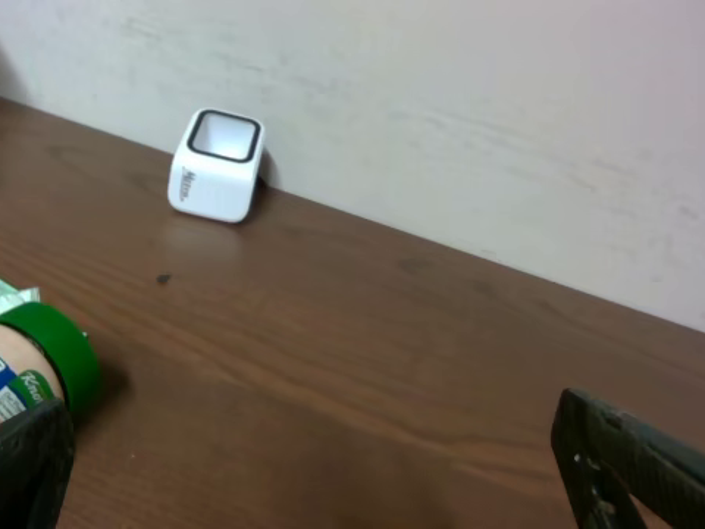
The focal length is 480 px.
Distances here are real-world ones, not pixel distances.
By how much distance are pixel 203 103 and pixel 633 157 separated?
19.39 inches

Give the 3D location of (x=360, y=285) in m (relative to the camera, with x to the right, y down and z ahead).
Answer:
(0.007, 0.021, 0.470)

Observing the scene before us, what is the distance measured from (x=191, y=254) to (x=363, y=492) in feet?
0.847

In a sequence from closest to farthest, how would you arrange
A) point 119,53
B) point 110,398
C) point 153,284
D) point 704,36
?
point 110,398 < point 153,284 < point 704,36 < point 119,53

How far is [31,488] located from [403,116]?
527mm

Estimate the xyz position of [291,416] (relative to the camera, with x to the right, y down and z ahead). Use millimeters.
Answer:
(-40, 99, 308)

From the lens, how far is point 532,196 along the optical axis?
57.3cm

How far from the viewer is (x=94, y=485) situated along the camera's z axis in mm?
230

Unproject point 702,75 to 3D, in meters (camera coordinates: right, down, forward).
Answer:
(0.341, -0.185, 0.500)

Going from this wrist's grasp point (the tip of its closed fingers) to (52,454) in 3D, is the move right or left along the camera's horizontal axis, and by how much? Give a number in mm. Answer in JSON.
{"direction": "left", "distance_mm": 46}

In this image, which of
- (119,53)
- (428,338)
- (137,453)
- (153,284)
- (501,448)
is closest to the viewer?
(137,453)

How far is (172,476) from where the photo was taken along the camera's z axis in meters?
0.247

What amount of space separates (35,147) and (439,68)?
0.465 meters

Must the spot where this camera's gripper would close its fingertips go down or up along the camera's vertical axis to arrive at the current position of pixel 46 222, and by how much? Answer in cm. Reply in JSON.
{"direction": "up", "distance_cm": 7.2}

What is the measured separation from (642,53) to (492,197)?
19.6 cm

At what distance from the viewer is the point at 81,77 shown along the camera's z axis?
0.575 meters

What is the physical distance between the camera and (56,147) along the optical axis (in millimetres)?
528

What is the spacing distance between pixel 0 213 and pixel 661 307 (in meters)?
0.728

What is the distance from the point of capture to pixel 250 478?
0.861ft

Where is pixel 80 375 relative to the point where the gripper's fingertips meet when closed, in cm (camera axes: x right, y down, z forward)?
(-13.1, 2.3, 13.8)

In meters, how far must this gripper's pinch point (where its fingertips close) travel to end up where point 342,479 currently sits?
0.208

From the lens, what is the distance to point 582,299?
1.957 feet

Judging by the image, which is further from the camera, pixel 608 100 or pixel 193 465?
pixel 608 100

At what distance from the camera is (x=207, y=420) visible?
284 millimetres

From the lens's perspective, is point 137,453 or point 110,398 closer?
point 137,453

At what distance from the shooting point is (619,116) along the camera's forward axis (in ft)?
1.719

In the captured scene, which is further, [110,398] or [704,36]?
[704,36]
